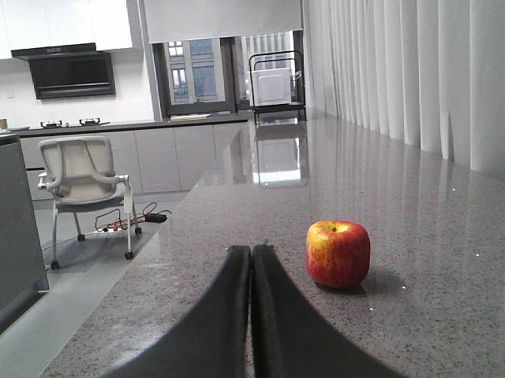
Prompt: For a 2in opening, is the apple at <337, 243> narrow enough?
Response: No

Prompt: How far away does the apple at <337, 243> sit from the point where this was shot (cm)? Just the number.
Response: 38.5

